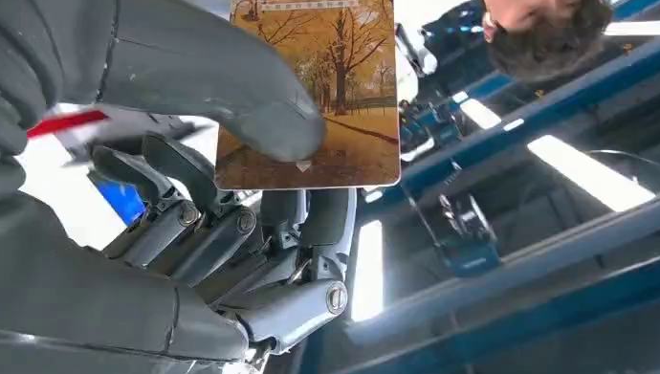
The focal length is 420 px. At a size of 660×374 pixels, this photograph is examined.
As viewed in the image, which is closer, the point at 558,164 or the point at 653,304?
the point at 653,304

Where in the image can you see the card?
[316,80]

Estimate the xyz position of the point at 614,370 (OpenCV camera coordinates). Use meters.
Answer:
(1.202, 0.779, 1.769)

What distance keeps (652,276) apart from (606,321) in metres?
0.280

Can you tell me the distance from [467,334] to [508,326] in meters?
0.204

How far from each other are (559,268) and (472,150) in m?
1.955

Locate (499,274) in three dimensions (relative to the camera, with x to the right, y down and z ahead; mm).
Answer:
(920, 475, 2276)

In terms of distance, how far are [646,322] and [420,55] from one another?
1604 mm

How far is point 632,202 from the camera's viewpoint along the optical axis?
2188 millimetres

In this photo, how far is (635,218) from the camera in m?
2.081

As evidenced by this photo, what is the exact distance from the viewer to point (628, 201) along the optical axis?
2221 mm

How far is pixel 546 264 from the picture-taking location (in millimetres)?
2225

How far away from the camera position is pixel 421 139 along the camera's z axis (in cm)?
216.0

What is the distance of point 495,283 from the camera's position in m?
2.295

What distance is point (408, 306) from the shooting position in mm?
2444

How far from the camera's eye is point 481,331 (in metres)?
2.134

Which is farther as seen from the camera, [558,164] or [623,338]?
[558,164]
